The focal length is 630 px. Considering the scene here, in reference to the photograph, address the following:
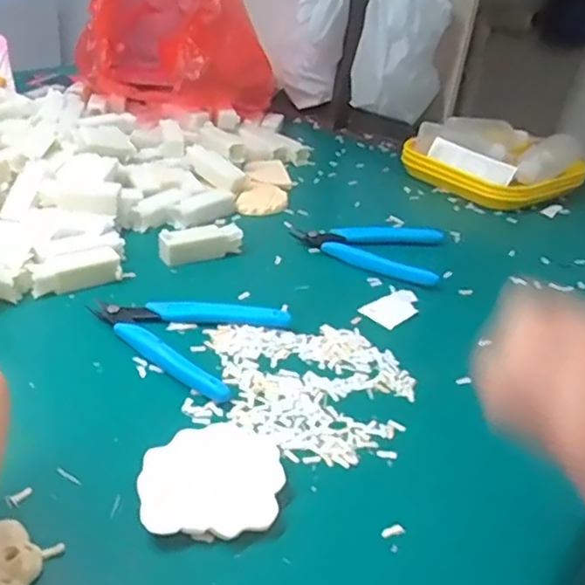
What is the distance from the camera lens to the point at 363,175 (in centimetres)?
66.6

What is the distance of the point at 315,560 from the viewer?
0.264 metres

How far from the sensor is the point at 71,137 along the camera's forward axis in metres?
0.544

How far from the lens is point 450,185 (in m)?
0.630

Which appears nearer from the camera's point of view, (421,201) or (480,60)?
(421,201)

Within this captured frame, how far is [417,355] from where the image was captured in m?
0.391

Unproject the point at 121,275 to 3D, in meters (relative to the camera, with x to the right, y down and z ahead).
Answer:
(-0.121, -0.012, 0.441)

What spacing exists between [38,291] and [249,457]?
0.202 meters

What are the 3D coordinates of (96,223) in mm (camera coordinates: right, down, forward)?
(-150, -53, 473)

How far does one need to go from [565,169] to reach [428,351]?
34.1cm

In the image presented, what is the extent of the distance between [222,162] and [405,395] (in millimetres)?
308

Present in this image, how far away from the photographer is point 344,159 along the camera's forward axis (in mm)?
706

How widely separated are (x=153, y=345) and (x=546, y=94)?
0.952 m

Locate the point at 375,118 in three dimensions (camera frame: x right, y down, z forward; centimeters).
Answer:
(9.8, -20.8, 77.3)

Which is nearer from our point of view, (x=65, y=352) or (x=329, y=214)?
(x=65, y=352)

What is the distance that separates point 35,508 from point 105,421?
0.062 m

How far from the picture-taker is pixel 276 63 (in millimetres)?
820

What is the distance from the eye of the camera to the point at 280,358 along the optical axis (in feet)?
1.237

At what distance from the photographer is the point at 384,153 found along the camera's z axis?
29.05 inches

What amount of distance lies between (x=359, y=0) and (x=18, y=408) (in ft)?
1.973

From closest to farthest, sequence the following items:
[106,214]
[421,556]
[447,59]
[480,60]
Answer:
1. [421,556]
2. [106,214]
3. [447,59]
4. [480,60]

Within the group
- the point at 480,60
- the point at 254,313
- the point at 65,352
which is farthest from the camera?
the point at 480,60

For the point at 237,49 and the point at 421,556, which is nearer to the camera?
the point at 421,556
